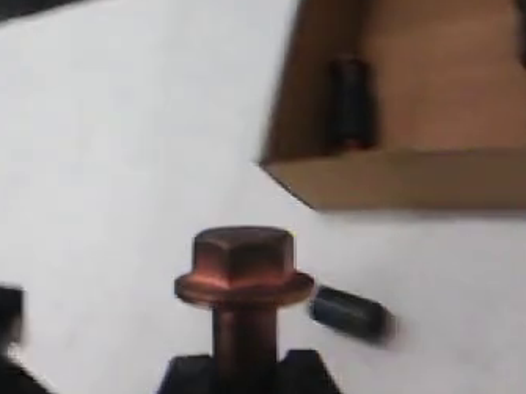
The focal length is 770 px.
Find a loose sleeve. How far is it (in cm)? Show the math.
Location: (347, 313)
Endpoints: (344, 335), (358, 295)
Size in the image = √((358 − 344)² + (335 − 295)²) = 42 px
Physical size ≈ 1.9 cm
Depth = focal length × physical size ÷ size in the image = 770 × 1.9 ÷ 42 = 34.8 cm
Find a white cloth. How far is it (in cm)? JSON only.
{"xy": [126, 148], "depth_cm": 52.1}
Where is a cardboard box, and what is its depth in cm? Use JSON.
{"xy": [438, 178], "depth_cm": 32.9}
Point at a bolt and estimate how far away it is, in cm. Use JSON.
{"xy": [242, 291], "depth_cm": 10.0}
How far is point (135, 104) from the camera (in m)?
0.537
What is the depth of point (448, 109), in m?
0.380
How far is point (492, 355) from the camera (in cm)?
31.3
